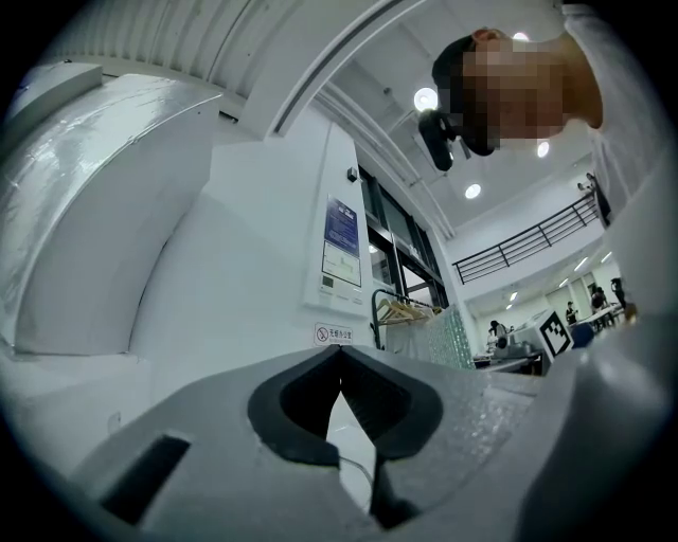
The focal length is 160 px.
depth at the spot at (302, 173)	109 centimeters
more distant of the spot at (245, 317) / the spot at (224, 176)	the spot at (224, 176)
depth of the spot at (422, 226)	481 centimeters
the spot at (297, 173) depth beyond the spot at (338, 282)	19 centimeters
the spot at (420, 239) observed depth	398 centimeters
